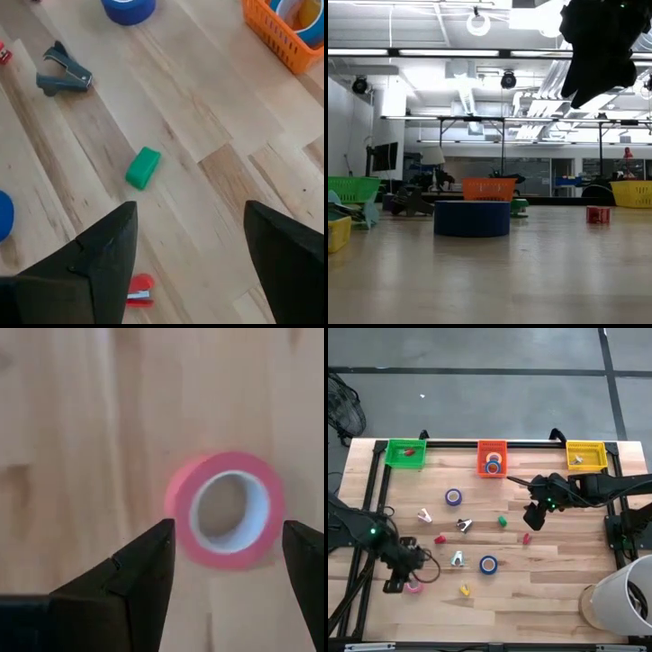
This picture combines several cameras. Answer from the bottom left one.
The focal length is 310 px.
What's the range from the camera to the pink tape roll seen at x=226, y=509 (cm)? 18.1 centimetres
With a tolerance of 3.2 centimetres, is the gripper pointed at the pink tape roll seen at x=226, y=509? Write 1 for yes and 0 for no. 1
